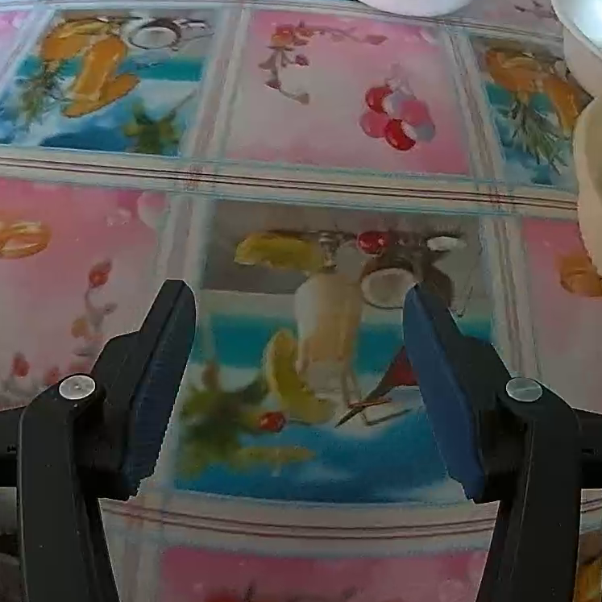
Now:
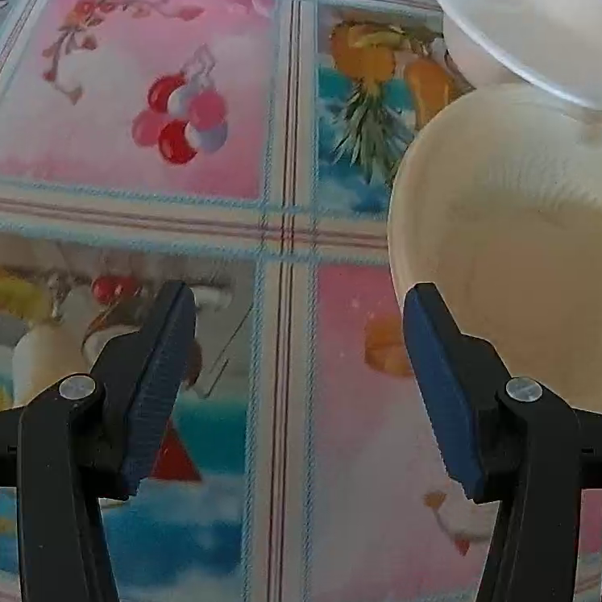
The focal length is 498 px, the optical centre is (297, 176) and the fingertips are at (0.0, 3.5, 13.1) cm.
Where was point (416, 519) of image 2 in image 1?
out of view
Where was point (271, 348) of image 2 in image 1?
[500, 277]
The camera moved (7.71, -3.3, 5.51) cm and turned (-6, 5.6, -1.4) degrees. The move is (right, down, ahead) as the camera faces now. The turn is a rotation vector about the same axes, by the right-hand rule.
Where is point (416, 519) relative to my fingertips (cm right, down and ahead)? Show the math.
Match in image 1: out of view, so can't triangulate
Estimated depth ≈ 13.5 cm
Right of the camera ≈ 4.0 cm
Down from the camera ≈ 11.6 cm
From the fingertips = (right, down, depth) - fingertips = (4.0, 11.6, 13.5) - (0.0, 3.5, 13.1) = (4.0, 8.1, 0.4) cm
Between the fingers? no
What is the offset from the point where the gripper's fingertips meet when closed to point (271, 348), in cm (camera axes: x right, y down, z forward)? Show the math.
Match in image 1: (500, 277)
Lens distortion: too large to triangulate
Estimated depth ≈ 16.1 cm
Right of the camera ≈ -0.8 cm
Down from the camera ≈ 5.8 cm
From the fingertips = (right, down, depth) - fingertips = (-0.8, 5.8, 16.1) - (0.0, 3.5, 13.1) = (-0.8, 2.3, 3.0) cm
Between the fingers? no
